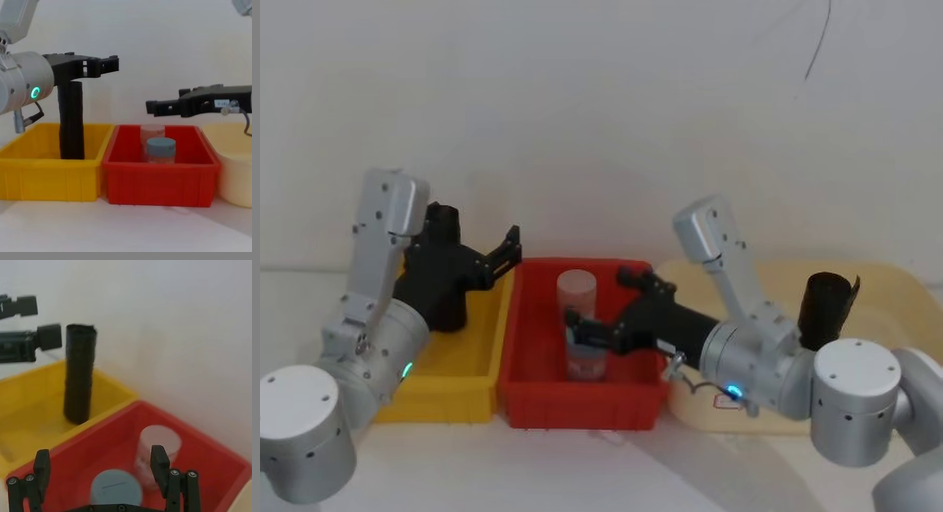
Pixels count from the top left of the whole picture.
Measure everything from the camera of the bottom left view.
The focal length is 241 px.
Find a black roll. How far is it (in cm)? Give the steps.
Location: (79, 374)
Opposite edges: (65, 374), (91, 374)
Size in the image = 91 - 65 = 26 px
Physical size: about 3.9 cm
Depth = focal length * physical size / size in the image = 241 * 3.9 / 26 = 36.1 cm
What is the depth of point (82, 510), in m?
0.112
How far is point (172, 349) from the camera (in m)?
0.378
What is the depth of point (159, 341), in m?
0.389
